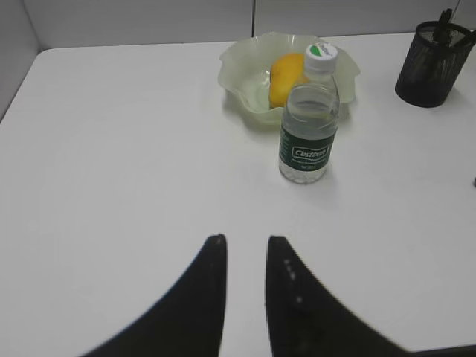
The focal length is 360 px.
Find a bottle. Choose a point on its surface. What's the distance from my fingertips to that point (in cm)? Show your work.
Where the fingertips would meet: at (244, 261), depth ≈ 12.0 cm
Bottle: at (311, 109), depth ≈ 38.5 cm
Ahead = object depth - fingertip depth = 38.5 - 12.0 = 26.5 cm
Right of the fingertips ≈ 7.5 cm
Down from the fingertips ≈ -9.0 cm
Straight-line distance = √(ahead² + right² + down²) = √(26.5² + 7.5² + (-9.0)²) = 29.0 cm
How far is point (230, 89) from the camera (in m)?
0.522
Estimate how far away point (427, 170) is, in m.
0.479
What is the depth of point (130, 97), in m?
0.583
